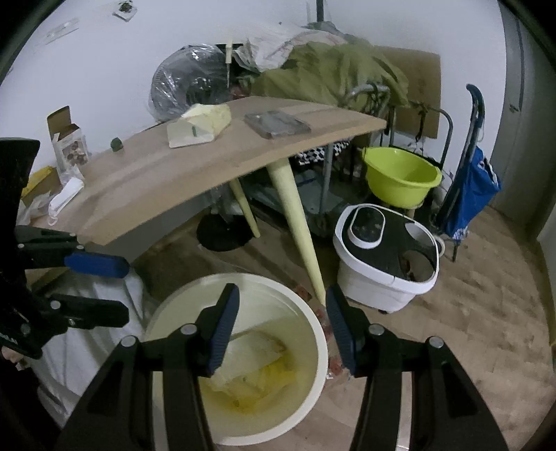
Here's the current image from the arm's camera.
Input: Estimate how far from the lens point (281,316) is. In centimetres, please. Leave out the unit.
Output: 30.0
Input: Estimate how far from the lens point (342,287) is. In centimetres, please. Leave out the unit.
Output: 78.7
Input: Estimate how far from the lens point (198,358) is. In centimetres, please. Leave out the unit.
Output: 6.6
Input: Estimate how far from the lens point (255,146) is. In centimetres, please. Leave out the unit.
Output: 28.0
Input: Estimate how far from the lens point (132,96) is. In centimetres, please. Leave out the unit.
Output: 61.6
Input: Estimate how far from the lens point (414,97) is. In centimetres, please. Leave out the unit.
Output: 113.9
